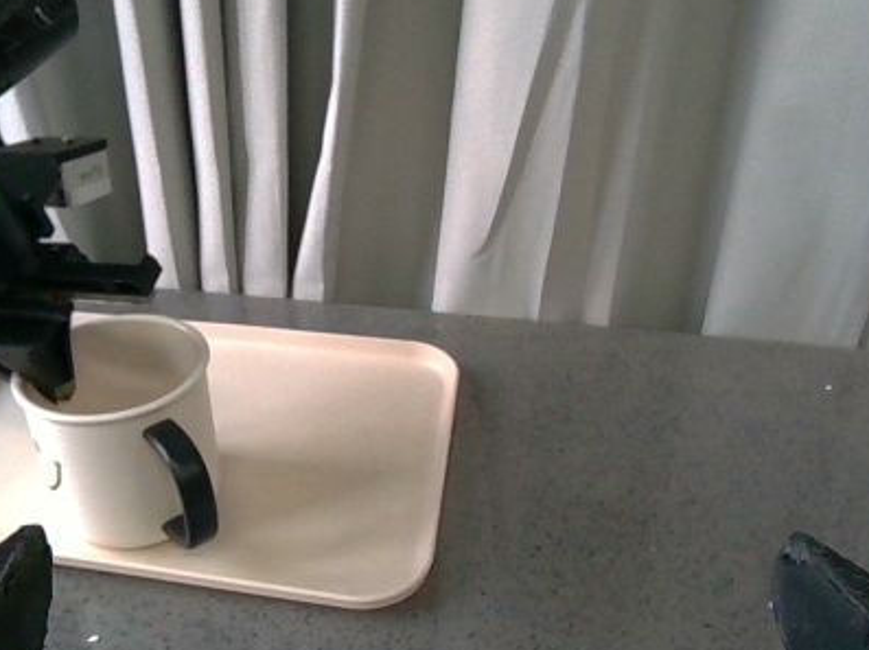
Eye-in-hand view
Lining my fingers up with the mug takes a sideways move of 10.3 cm to the left.
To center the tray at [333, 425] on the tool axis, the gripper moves 1.4 cm to the left and 22.8 cm down.
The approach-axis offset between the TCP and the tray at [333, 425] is 36.0 cm.
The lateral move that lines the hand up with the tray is 1.4 cm to the left.
